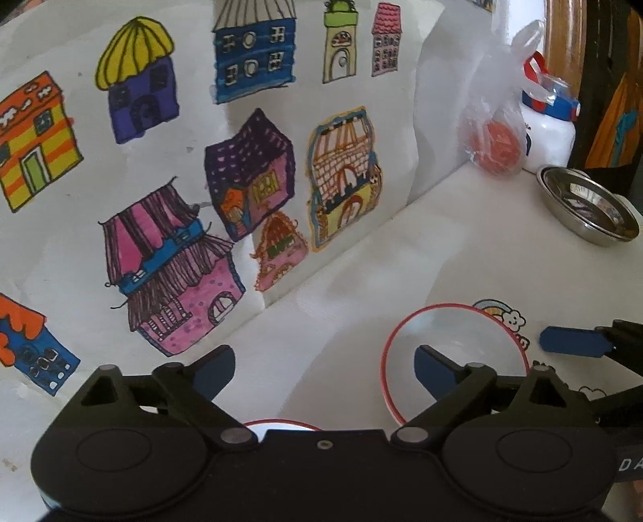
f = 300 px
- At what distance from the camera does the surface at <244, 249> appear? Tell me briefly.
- Roughly 0.184 m from the viewpoint.
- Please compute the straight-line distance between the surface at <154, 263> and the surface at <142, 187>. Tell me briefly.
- Straight line: 0.042 m.
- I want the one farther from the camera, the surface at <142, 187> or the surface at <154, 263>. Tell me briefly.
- I'd go with the surface at <154, 263>.
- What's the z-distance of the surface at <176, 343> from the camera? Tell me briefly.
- The camera is 0.179 m from the surface at <176, 343>.
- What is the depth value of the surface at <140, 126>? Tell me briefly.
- About 0.101 m.
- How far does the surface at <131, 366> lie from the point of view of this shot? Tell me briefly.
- The surface at <131, 366> sits about 0.158 m away.
